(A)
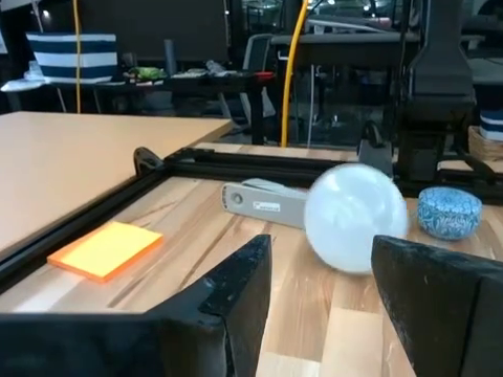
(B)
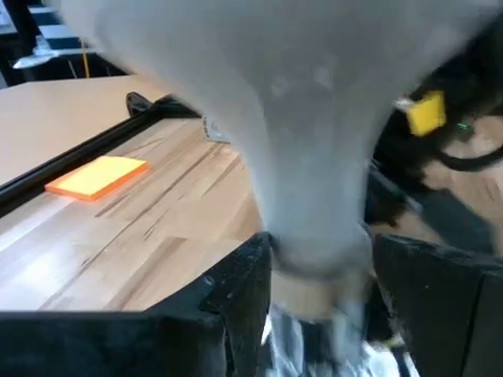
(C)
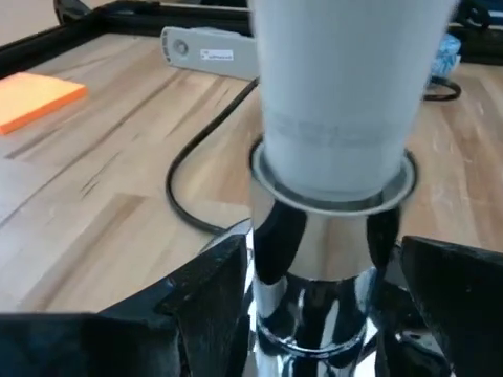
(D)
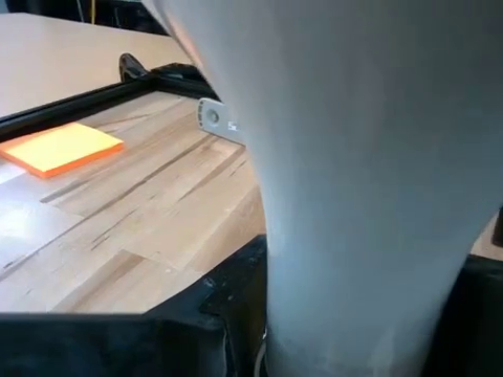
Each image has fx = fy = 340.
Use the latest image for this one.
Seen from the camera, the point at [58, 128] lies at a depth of 362 millimetres.
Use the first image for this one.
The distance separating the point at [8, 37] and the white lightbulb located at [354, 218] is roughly 3850 millimetres.
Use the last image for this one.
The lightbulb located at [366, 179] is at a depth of 53 millimetres.
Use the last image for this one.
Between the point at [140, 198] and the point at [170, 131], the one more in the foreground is the point at [140, 198].
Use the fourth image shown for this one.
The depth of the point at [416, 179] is 50 millimetres.
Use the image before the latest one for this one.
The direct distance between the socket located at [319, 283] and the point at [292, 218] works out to 21 millimetres.
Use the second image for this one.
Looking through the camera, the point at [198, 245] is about 257 millimetres away.
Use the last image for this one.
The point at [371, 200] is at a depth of 54 millimetres.
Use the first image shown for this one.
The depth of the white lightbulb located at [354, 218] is 271 millimetres.
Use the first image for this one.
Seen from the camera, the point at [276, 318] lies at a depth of 256 millimetres.
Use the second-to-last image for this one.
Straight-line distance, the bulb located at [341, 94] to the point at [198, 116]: 223 millimetres.
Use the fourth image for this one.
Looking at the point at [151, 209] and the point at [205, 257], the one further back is the point at [151, 209].
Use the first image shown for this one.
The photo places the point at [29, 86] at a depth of 2036 millimetres.
